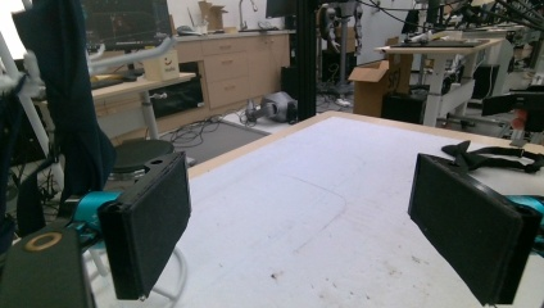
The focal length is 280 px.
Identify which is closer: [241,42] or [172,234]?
[172,234]

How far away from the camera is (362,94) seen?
7.811 feet

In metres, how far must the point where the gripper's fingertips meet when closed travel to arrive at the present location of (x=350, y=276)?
0.20

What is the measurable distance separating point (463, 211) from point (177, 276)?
10.81 inches

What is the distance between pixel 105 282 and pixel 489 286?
31.9cm

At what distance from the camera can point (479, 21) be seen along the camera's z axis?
5.843 ft

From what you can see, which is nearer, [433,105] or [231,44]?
[433,105]

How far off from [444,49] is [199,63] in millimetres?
2145

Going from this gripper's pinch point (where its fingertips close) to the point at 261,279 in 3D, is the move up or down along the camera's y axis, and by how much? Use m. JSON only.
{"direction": "down", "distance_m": 0.116}

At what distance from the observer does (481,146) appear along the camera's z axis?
0.52 m

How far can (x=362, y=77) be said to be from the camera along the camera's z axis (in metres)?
2.28

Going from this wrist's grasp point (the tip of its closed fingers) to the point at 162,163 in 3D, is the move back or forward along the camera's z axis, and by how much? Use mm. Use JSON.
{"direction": "back", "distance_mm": 26}

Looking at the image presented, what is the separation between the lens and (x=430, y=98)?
1960mm

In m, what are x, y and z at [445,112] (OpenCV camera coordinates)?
(1.301, -0.310, 2.075)

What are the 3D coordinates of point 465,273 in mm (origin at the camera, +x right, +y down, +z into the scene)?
(51, 32, 72)

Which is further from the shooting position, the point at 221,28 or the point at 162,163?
the point at 221,28

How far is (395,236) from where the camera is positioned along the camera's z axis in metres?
0.32

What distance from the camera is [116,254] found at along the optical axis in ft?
0.21

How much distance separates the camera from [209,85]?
297.8 cm

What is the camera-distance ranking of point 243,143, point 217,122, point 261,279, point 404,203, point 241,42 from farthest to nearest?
point 241,42 → point 217,122 → point 243,143 → point 404,203 → point 261,279

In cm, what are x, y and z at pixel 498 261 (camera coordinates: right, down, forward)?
(5.1, 2.4, 6.2)

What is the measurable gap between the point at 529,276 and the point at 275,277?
0.774 ft

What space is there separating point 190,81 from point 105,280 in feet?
9.20

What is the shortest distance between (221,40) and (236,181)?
2826 millimetres

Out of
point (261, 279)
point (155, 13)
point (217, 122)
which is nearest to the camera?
point (261, 279)

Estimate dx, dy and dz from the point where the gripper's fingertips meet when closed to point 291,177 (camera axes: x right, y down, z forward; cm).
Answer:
(2.2, 3.2, 34.0)

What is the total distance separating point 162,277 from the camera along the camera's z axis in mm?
278
